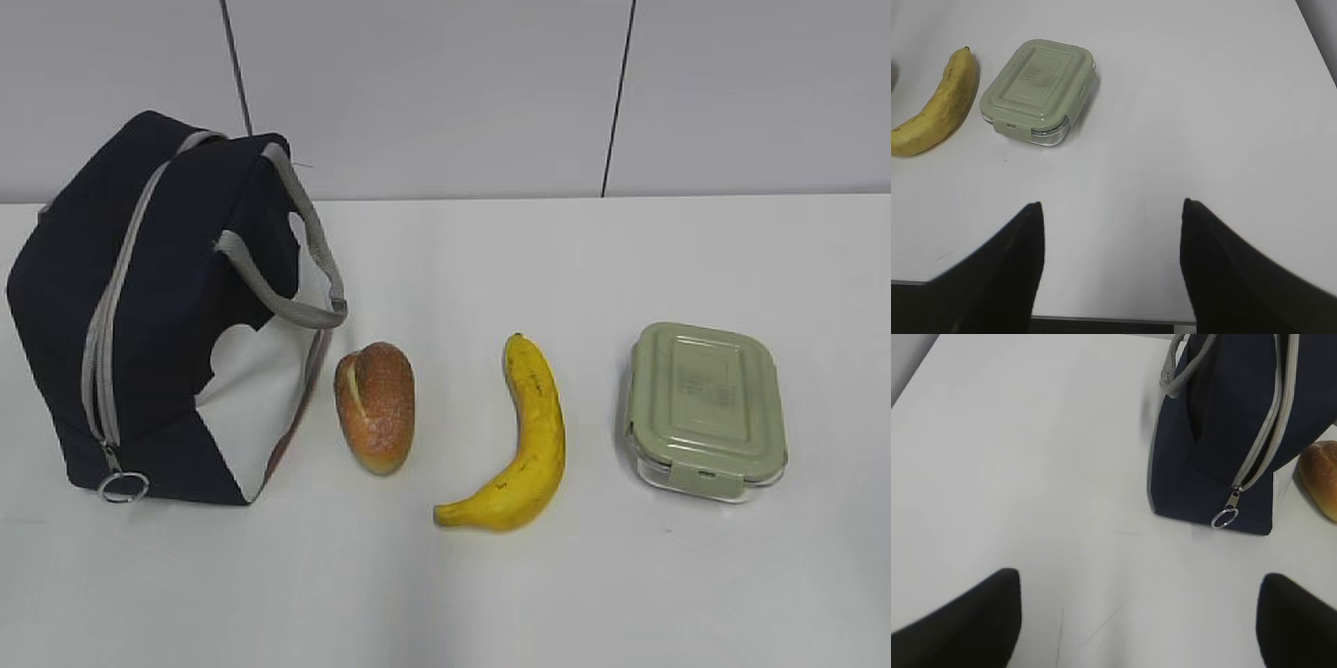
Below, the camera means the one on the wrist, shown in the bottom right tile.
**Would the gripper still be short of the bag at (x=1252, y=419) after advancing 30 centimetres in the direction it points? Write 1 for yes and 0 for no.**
0

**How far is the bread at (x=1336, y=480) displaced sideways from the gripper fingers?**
22.3 centimetres to the right

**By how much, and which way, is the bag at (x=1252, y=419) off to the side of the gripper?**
8.7 centimetres to the right

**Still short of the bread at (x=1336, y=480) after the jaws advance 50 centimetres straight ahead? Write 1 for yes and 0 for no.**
0

